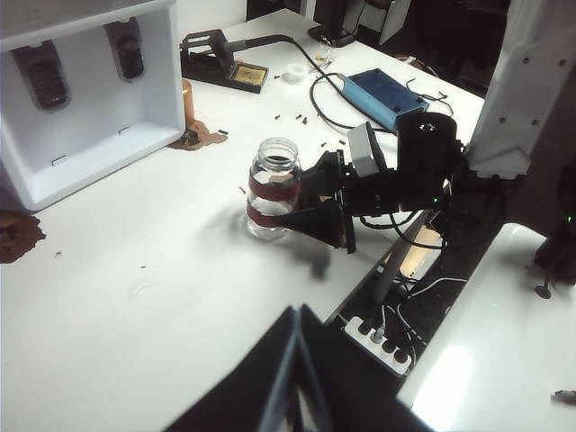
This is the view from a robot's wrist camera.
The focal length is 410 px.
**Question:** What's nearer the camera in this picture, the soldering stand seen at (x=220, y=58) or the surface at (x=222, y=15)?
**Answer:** The soldering stand seen at (x=220, y=58), I think.

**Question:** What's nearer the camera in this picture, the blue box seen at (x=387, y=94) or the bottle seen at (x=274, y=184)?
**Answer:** The bottle, I think.

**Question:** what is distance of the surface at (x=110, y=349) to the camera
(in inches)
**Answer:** 16.7 in.

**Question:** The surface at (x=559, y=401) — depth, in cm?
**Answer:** That's 42.1 cm.

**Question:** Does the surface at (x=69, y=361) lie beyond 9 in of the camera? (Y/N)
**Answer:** Y

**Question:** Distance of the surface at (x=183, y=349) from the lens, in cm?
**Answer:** Its depth is about 43.3 cm.

